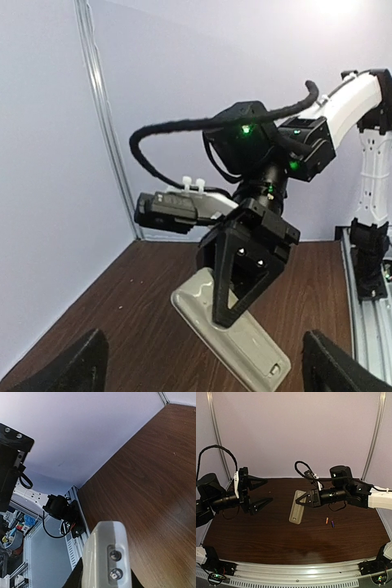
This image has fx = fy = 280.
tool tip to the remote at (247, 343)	13.9 centimeters
